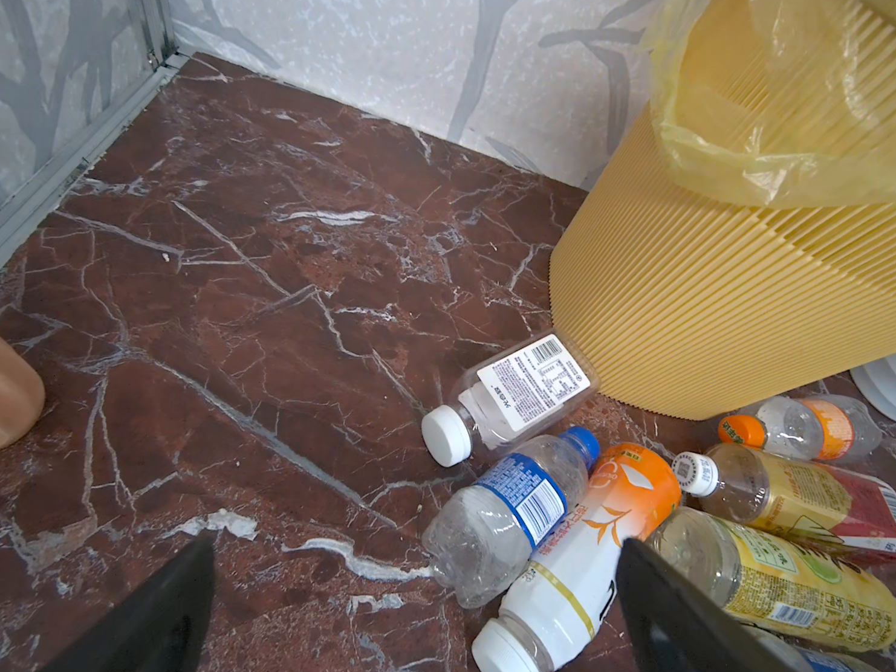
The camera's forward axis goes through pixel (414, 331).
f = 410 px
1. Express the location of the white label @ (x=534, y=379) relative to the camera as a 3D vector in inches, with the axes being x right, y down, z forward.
(3.9, 1.4, 13.2)
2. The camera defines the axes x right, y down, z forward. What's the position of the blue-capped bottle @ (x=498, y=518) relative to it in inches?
(2.1, 4.3, 10.1)
